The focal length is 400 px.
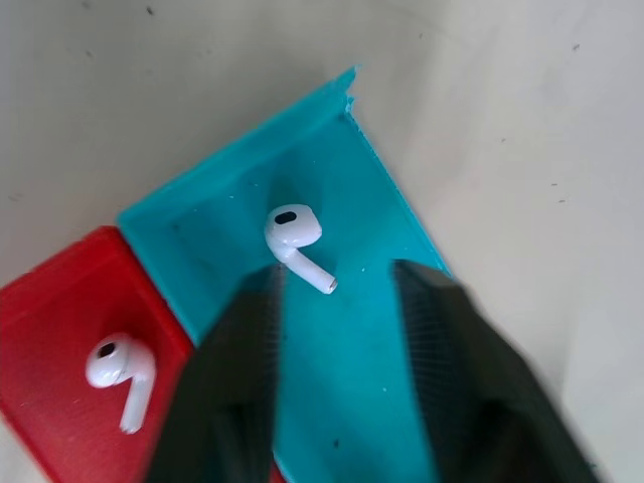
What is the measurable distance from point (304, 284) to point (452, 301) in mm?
78

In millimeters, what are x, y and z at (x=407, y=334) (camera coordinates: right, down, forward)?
(22, 23, 95)

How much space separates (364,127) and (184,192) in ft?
0.229

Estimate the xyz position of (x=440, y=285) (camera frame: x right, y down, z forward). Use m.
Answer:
(0.025, 0.009, 0.079)

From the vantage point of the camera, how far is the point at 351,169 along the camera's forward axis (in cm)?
14.5

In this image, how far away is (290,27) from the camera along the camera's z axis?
139 millimetres

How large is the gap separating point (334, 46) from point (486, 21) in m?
0.060

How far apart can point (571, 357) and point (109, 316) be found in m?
0.179

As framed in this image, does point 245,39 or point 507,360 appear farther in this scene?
point 245,39

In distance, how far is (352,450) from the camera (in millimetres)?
130

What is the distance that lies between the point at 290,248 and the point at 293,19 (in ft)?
0.265

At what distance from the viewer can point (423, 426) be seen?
83 millimetres

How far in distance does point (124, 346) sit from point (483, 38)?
169mm

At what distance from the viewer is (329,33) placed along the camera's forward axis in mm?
141

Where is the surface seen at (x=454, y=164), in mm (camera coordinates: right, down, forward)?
(53, -29, 152)

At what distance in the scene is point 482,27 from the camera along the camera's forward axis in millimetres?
149

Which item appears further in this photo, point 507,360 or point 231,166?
point 231,166

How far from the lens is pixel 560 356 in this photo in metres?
0.160

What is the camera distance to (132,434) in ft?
0.456

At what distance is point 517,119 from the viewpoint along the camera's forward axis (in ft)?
0.503
